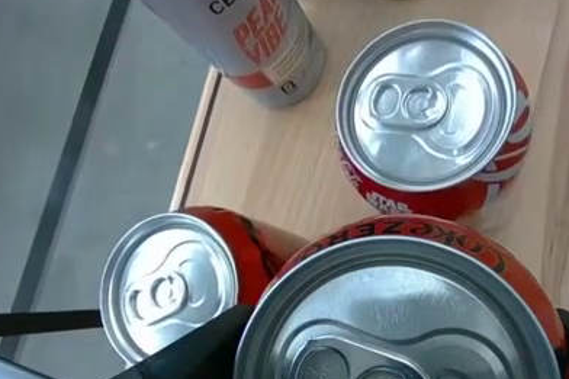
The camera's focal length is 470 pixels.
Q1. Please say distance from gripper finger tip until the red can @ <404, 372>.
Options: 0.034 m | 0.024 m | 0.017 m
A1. 0.034 m

